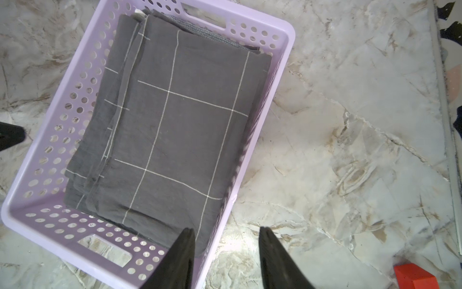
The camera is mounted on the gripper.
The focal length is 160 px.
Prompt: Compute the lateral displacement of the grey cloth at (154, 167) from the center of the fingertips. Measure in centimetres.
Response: left by 9.4 cm

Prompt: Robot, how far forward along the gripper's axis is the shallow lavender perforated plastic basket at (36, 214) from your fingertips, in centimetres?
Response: 7.5 cm

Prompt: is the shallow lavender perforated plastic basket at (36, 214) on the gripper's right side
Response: no

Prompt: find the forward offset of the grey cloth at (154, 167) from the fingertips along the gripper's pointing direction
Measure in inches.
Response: 4.2 in

